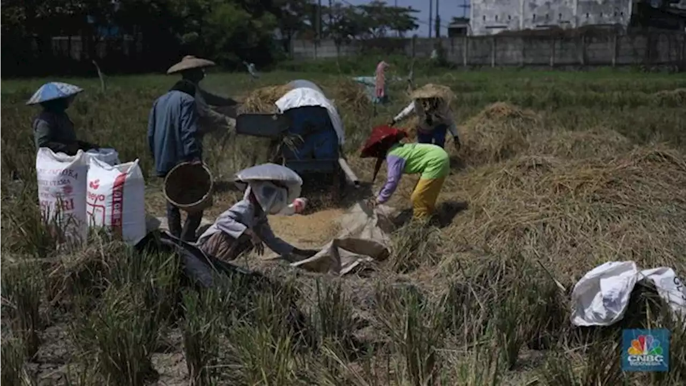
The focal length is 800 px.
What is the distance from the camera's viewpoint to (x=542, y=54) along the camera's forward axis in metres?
34.7

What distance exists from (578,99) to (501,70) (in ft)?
56.7

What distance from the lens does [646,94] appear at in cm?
1859

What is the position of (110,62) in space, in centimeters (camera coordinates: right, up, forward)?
(-987, 554, 3409)

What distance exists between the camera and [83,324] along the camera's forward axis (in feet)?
12.3

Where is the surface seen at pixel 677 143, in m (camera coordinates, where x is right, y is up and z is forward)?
(4.19, 0.62, 10.05)

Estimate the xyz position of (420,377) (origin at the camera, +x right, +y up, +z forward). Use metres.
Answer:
(0.32, -0.77, 3.34)

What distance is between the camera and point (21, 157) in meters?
8.09

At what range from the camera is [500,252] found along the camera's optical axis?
493cm

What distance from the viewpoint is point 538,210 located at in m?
5.88

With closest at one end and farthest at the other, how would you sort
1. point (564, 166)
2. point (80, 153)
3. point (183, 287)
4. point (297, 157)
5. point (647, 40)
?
point (183, 287)
point (80, 153)
point (564, 166)
point (297, 157)
point (647, 40)

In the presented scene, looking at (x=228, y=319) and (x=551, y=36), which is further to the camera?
(x=551, y=36)

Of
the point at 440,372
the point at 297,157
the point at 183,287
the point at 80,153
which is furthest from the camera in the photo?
the point at 297,157

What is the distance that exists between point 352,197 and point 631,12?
39262 mm

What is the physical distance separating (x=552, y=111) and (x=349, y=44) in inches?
1145

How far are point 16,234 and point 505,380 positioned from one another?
324 cm

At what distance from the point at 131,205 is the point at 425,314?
2186 mm

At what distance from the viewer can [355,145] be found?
33.0ft

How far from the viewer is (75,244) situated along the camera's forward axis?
462cm

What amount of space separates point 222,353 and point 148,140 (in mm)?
3153

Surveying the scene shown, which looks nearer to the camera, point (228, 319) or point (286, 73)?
point (228, 319)

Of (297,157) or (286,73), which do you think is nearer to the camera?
(297,157)

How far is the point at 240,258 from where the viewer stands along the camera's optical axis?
5.36 m
